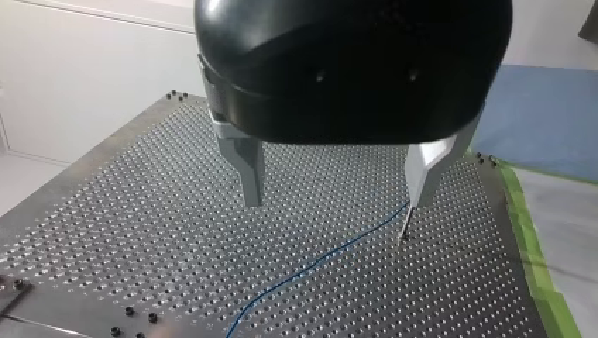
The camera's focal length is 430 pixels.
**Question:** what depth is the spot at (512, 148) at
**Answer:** ~114.3 centimeters

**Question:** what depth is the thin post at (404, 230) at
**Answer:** ~71.3 centimeters

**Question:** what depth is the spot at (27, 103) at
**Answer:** ~181.3 centimeters

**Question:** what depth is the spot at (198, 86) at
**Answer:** ~159.0 centimeters

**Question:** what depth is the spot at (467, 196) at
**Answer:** ~86.2 centimeters

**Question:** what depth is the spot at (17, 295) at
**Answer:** ~51.0 centimeters

